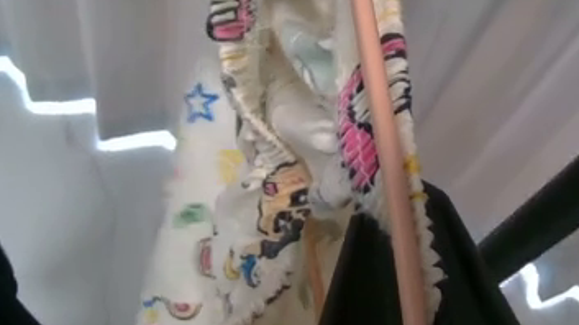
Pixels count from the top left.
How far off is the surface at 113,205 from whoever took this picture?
118.8cm
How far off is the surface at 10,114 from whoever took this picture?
121.3cm
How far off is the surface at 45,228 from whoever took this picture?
113.3cm
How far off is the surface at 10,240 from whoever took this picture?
110.6cm
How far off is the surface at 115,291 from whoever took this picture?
110.4cm
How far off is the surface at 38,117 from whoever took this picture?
122.6cm
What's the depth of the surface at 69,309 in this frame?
106.8cm
